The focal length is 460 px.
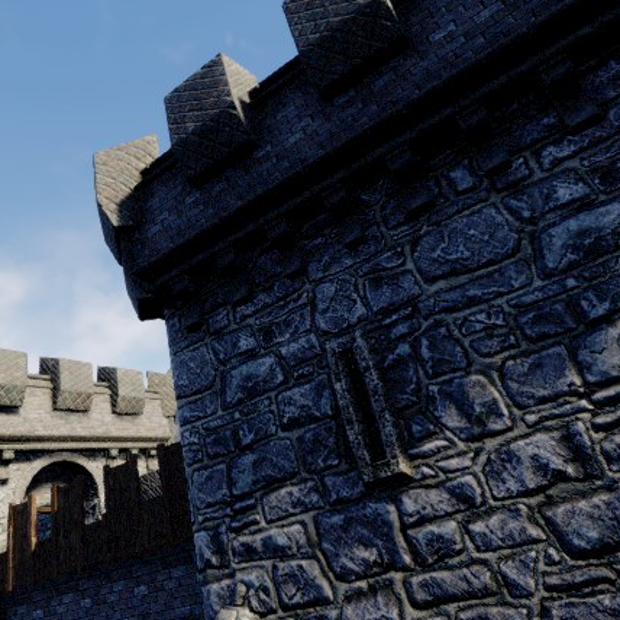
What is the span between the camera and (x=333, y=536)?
577 cm

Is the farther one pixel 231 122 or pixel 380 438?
pixel 231 122

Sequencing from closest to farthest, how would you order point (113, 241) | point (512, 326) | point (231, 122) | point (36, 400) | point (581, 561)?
point (581, 561), point (512, 326), point (231, 122), point (113, 241), point (36, 400)

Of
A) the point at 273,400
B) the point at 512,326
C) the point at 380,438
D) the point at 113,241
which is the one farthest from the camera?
the point at 113,241

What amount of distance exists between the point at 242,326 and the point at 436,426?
3.26 m

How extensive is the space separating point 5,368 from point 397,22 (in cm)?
1495

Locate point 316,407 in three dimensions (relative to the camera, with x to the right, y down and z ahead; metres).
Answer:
(0.07, 1.31, 6.29)

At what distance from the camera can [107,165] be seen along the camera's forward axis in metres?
8.61

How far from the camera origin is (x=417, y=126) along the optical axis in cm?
607

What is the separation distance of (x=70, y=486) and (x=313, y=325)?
938 cm

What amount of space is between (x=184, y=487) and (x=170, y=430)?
10.9 metres

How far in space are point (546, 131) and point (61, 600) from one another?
47.0 ft

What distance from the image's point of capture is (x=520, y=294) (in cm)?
539

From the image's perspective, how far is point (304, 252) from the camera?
6.98 metres

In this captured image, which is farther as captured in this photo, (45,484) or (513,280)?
(45,484)

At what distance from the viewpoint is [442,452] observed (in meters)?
5.40

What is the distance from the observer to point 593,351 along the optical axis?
493 cm

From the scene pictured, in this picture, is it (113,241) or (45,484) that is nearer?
(113,241)

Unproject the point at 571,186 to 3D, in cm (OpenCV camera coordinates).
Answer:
(298, -143, 540)

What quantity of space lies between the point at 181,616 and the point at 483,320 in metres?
8.93

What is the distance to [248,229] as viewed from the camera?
7084mm

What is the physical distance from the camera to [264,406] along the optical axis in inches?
263

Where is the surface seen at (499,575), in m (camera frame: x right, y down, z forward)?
(1.91, 2.70, 4.87)
